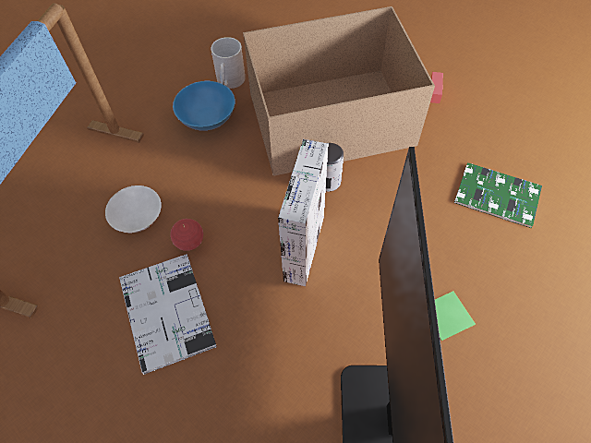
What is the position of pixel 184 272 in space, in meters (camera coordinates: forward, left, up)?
(1.206, 0.258, -0.119)

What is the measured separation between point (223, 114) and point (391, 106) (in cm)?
48.6

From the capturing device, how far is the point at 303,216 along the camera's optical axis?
96.1 centimetres

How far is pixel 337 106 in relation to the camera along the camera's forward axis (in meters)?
1.195

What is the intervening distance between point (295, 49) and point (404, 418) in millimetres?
992

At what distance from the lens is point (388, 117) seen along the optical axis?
1274 mm

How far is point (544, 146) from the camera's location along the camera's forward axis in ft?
4.588

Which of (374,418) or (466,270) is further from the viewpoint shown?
(466,270)

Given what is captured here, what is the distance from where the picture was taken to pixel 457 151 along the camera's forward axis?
1.393 m

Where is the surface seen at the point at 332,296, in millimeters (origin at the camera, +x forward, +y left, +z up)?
(1184, -85, -172)

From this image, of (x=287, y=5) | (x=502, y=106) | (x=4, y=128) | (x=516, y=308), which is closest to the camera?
(x=4, y=128)

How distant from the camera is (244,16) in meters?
1.694

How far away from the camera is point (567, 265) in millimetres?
1216

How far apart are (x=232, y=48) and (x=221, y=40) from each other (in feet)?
0.139

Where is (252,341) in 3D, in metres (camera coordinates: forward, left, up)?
(1.134, 0.094, -0.261)

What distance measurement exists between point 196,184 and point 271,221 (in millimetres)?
229

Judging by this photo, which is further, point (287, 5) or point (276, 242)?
point (287, 5)

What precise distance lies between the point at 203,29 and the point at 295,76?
1.307ft

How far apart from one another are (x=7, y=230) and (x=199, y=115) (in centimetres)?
57.6

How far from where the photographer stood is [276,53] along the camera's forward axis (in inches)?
55.22

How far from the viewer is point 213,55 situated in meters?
1.444

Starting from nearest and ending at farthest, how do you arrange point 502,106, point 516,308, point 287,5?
point 516,308 < point 502,106 < point 287,5
